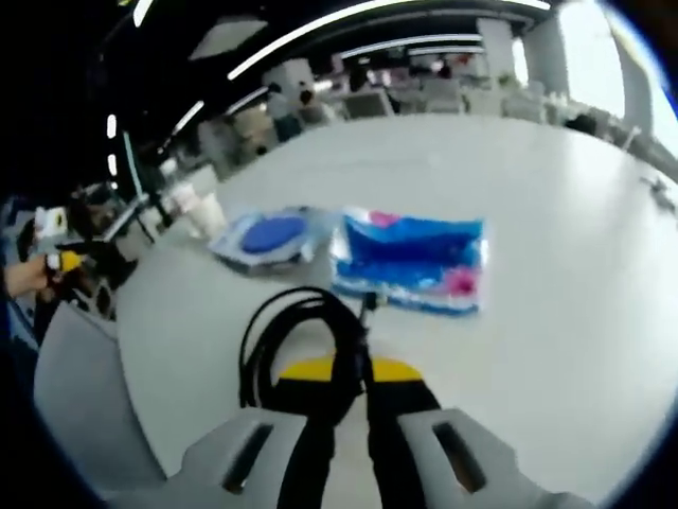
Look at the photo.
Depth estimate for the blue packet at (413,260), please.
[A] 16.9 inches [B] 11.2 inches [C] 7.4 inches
[C] 7.4 inches
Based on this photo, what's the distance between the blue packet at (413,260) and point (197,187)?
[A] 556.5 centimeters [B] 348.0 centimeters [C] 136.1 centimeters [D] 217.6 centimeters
[D] 217.6 centimeters
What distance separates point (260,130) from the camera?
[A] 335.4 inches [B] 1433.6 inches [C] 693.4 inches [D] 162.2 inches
[D] 162.2 inches
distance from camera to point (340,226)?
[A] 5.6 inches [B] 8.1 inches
[B] 8.1 inches
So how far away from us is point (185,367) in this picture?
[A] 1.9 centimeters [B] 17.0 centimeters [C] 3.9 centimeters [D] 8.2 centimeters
[B] 17.0 centimeters
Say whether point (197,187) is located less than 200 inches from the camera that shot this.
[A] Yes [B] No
[A] Yes
